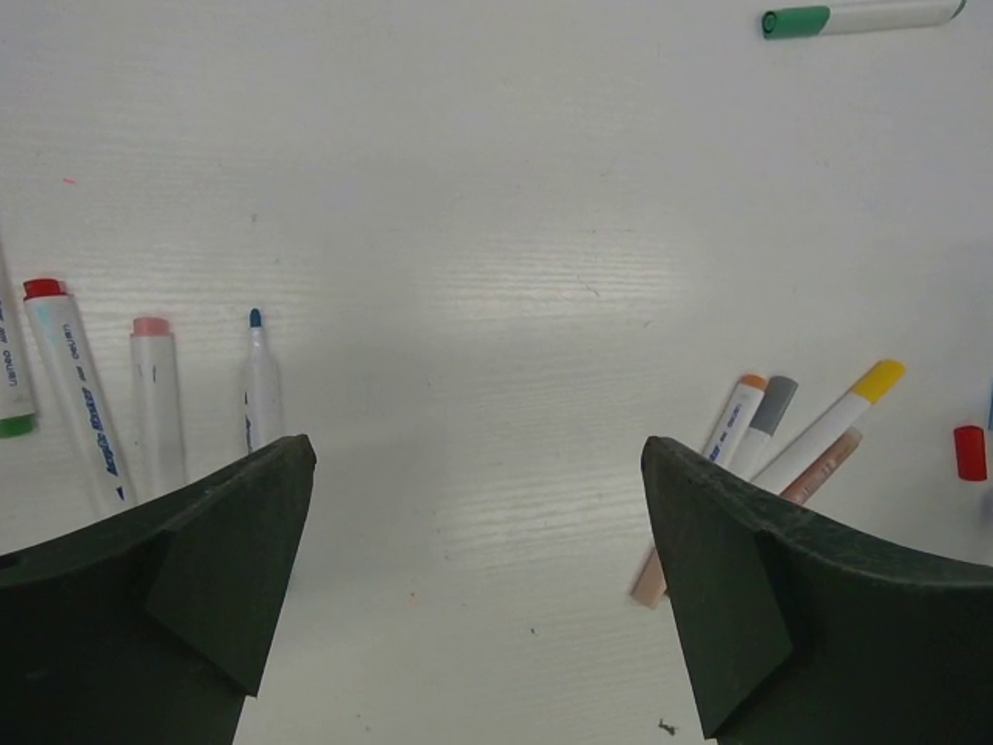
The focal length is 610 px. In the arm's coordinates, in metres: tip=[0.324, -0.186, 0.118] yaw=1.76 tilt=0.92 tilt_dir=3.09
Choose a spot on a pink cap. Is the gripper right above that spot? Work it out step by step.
Pink cap: pixel (146, 326)
Where the gripper would land: (412, 419)
Error right in the picture ~ -0.098 m
Error up in the picture ~ 0.036 m
Picture right, in the arm's axes = (cos(yaw), sin(yaw)) = (cos(1.76), sin(1.76)) = (-0.188, 0.982)
Picture up, in the arm's axes = (-sin(yaw), cos(yaw)) = (-0.982, -0.188)
Move = error right * picture right + error up * picture up = -0.098 * (-0.188, 0.982) + 0.036 * (-0.982, -0.188) = (-0.017, -0.103) m
Goal = tip + move = (0.324, -0.186) + (-0.017, -0.103) = (0.307, -0.289) m
Length of the move = sqrt((-0.017)**2 + (-0.103)**2) = 0.104 m
Lined up (within 0.02 m)? 0.104 >= 0.02, so no
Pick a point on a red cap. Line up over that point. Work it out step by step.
Red cap: pixel (970, 438)
Where the gripper would land: (412, 419)
Error right in the picture ~ 0.313 m
Error up in the picture ~ -0.020 m
Picture right, in the arm's axes = (cos(yaw), sin(yaw)) = (cos(1.76), sin(1.76)) = (-0.188, 0.982)
Picture up, in the arm's axes = (-sin(yaw), cos(yaw)) = (-0.982, -0.188)
Move = error right * picture right + error up * picture up = 0.313 * (-0.188, 0.982) + (-0.020) * (-0.982, -0.188) = (-0.039, 0.311) m
Goal = tip + move = (0.324, -0.186) + (-0.039, 0.311) = (0.285, 0.125) m
Length of the move = sqrt((-0.039)**2 + 0.311**2) = 0.313 m
Already lined up (within 0.02 m)? 0.313 >= 0.02, so no
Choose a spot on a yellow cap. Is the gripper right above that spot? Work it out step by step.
Yellow cap: pixel (880, 379)
Where the gripper would land: (412, 419)
Error right in the picture ~ 0.244 m
Error up in the picture ~ 0.013 m
Picture right, in the arm's axes = (cos(yaw), sin(yaw)) = (cos(1.76), sin(1.76)) = (-0.188, 0.982)
Picture up, in the arm's axes = (-sin(yaw), cos(yaw)) = (-0.982, -0.188)
Move = error right * picture right + error up * picture up = 0.244 * (-0.188, 0.982) + 0.013 * (-0.982, -0.188) = (-0.059, 0.237) m
Goal = tip + move = (0.324, -0.186) + (-0.059, 0.237) = (0.265, 0.051) m
Length of the move = sqrt((-0.059)**2 + 0.237**2) = 0.244 m
Lined up (within 0.02 m)? 0.244 >= 0.02, so no
